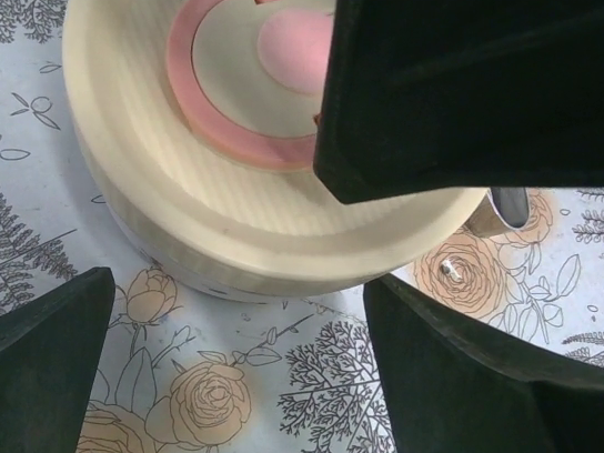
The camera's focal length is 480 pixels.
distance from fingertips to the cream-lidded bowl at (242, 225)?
Approximately 0.046 meters.
